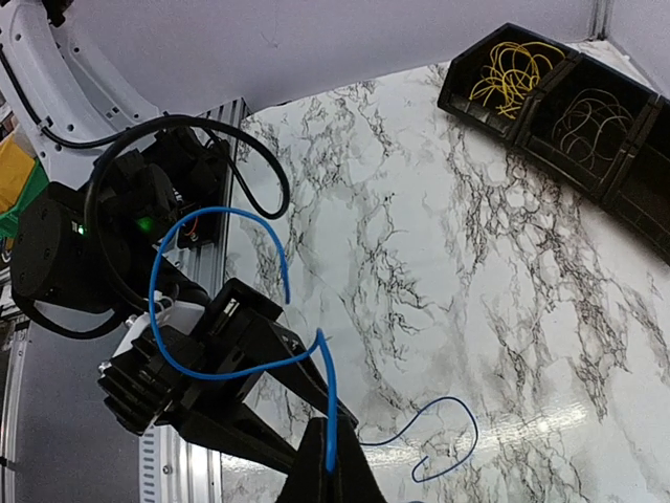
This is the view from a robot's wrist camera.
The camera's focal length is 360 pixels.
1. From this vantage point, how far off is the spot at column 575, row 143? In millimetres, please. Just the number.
373
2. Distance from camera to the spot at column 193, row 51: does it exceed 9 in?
yes
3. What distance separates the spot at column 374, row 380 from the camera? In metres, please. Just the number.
0.33
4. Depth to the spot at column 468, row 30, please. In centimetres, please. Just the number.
53
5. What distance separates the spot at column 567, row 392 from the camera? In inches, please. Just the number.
10
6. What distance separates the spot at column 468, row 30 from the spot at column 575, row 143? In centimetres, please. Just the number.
30
